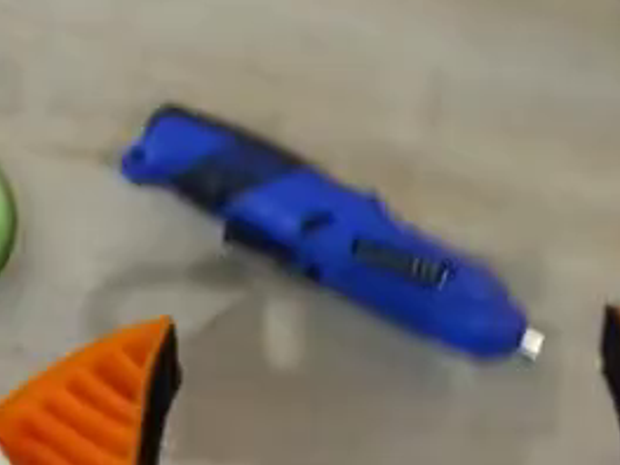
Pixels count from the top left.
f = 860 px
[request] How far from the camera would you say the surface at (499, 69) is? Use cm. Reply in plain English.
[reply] That's 45.2 cm.
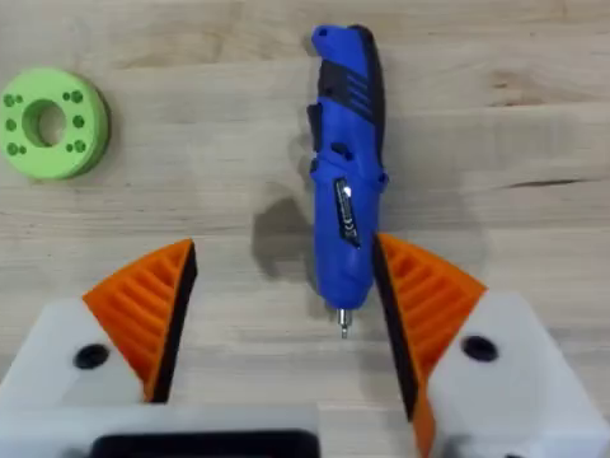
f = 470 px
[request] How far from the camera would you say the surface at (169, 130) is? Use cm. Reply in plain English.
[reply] That's 36.7 cm.
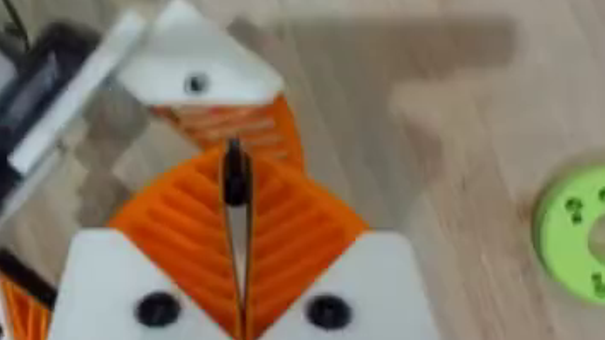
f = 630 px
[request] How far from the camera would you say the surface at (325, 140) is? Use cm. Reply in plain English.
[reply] That's 40.7 cm.
